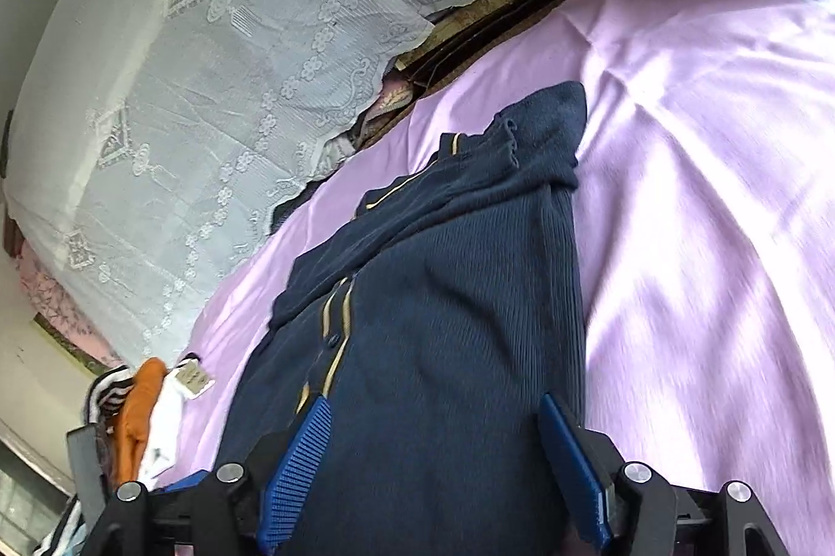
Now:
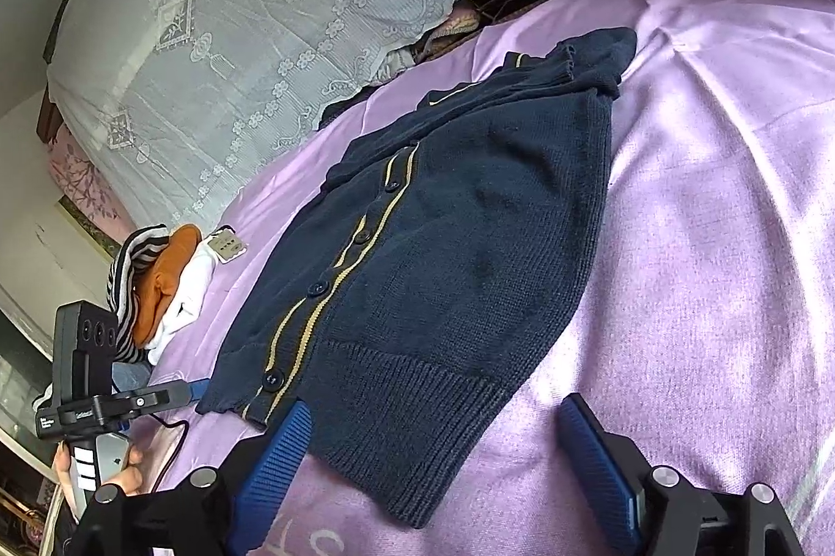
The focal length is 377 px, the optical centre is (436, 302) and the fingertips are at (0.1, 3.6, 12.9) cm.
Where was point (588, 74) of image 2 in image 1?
[535, 165]
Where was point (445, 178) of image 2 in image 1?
[384, 334]
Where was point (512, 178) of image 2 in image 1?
[459, 346]
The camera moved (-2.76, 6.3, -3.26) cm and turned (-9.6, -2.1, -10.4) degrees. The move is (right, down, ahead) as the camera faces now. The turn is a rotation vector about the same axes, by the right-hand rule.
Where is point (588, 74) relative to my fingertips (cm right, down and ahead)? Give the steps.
In image 1: (535, 165)
Lens distortion: too large to triangulate
Depth ≈ 21.1 cm
Right of the camera ≈ 10.6 cm
Down from the camera ≈ -15.8 cm
Offset = (right, down, depth) − fingertips = (10.6, -15.8, 21.1) − (0.1, 3.6, 12.9) = (10.5, -19.4, 8.2) cm
Between the fingers? no
